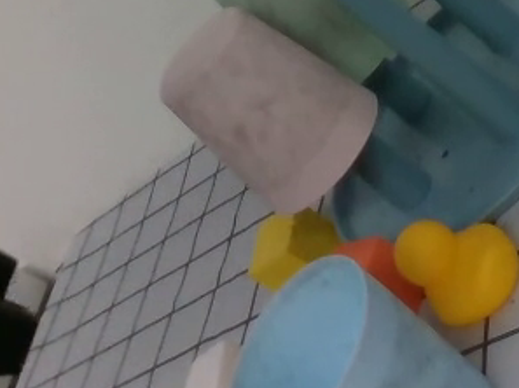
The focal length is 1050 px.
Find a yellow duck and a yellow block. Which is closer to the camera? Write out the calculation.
Yellow duck: at (469, 270), depth ≈ 38.1 cm
Yellow block: at (289, 243), depth ≈ 45.8 cm
Depths: 38.1 < 45.8
Closer: yellow duck
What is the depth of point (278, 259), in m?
0.459
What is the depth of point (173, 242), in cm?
63.8
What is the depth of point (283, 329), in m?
0.366
